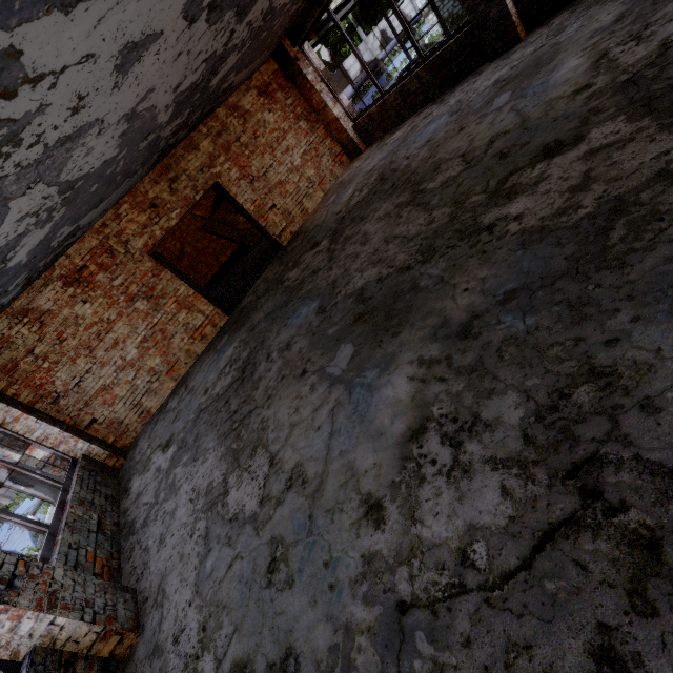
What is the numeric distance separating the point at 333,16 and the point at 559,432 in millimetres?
9560

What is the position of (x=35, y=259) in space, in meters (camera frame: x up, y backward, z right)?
(1.24, -5.39, -4.83)

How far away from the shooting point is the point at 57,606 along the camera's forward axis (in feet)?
8.68

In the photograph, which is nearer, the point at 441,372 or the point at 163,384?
the point at 441,372

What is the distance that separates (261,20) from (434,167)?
13.5 feet

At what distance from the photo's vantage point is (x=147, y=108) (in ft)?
15.1

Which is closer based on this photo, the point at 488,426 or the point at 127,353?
the point at 488,426

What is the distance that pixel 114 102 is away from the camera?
3.72m

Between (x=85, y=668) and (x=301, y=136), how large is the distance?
10443mm

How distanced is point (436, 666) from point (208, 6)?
19.8 feet

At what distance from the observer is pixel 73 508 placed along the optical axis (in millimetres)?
4414

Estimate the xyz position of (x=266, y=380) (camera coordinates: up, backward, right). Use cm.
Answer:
(-57, -436, -91)

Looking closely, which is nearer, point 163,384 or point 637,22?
point 637,22

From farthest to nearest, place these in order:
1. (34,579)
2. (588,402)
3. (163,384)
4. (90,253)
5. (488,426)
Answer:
(163,384), (90,253), (34,579), (488,426), (588,402)

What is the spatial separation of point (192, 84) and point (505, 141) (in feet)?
15.8

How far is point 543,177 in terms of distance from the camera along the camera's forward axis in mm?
2986

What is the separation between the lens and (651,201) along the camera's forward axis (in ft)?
6.79

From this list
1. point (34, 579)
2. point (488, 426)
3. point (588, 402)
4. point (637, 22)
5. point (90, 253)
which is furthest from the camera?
point (90, 253)

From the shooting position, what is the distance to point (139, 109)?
4.41 metres

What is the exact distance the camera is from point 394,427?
2355 millimetres

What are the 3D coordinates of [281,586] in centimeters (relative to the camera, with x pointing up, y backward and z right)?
(-162, -218, -36)

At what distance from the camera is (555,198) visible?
2695mm

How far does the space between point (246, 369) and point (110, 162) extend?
3.65 m
